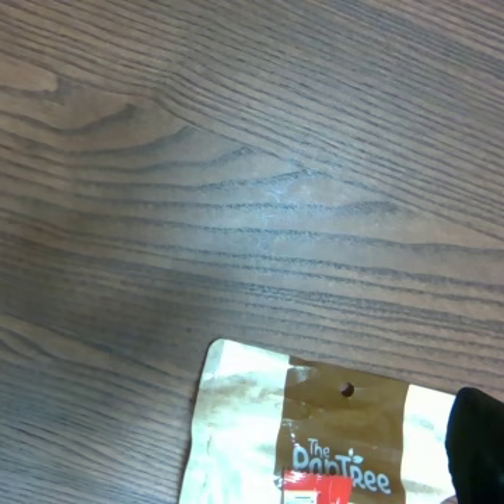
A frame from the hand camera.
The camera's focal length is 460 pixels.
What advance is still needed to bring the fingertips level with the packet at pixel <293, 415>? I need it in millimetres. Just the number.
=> 112
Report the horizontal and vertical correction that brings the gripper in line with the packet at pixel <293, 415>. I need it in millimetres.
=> right: 50 / down: 115
